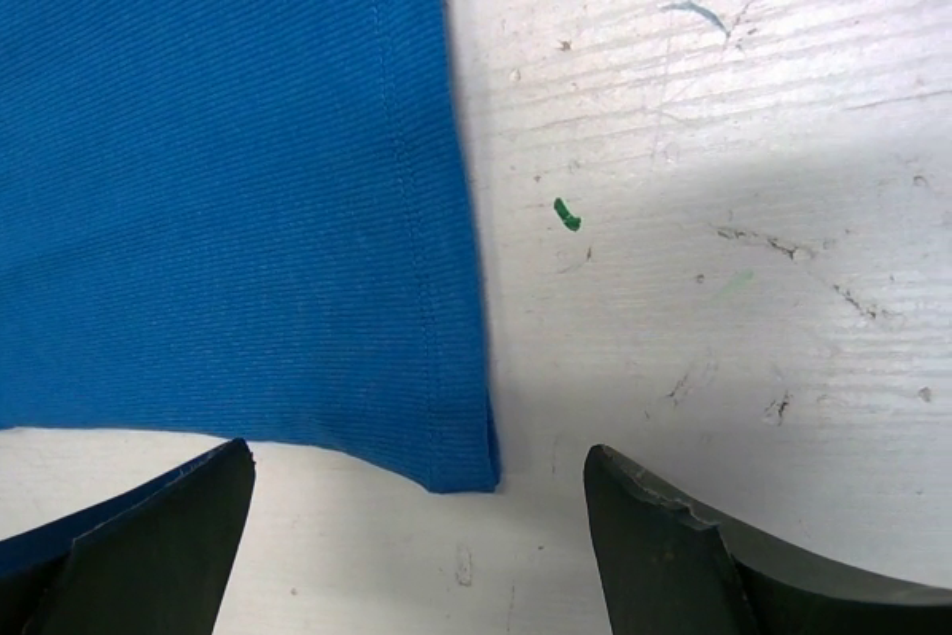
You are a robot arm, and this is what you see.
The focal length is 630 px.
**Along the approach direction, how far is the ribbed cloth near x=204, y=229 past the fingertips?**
roughly 6.9 centimetres

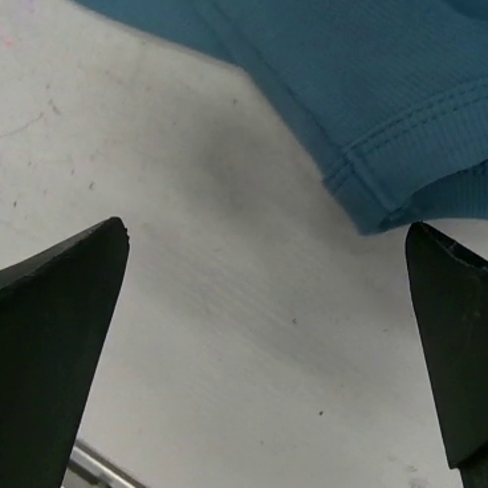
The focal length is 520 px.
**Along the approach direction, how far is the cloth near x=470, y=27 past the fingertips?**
roughly 3.6 centimetres

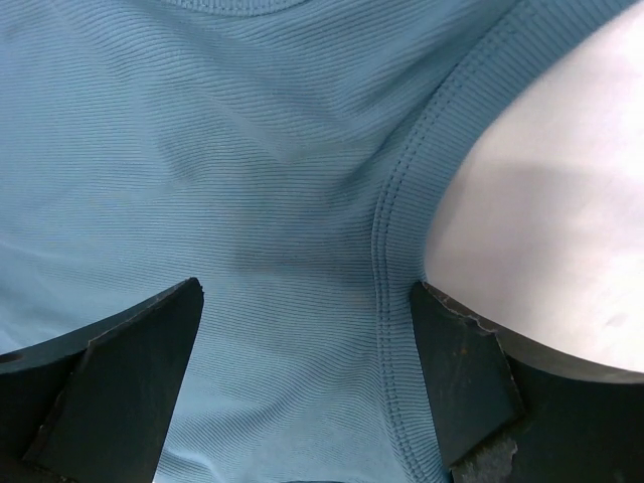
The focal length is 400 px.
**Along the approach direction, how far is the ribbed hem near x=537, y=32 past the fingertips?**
roughly 3.2 centimetres

